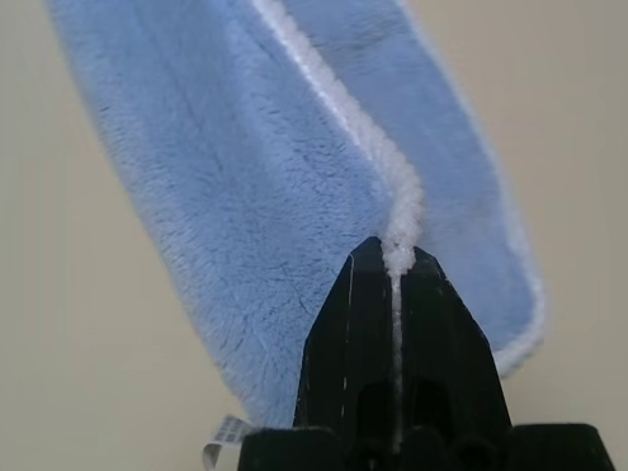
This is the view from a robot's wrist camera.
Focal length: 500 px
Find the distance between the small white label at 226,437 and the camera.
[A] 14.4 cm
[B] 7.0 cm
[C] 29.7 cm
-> [A] 14.4 cm
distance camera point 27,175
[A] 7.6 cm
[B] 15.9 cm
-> [B] 15.9 cm
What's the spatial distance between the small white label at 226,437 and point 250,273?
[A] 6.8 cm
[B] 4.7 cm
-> [B] 4.7 cm
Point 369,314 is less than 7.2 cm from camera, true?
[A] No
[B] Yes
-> [A] No
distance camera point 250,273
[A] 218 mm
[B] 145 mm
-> [B] 145 mm
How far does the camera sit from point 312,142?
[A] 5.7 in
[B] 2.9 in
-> [A] 5.7 in
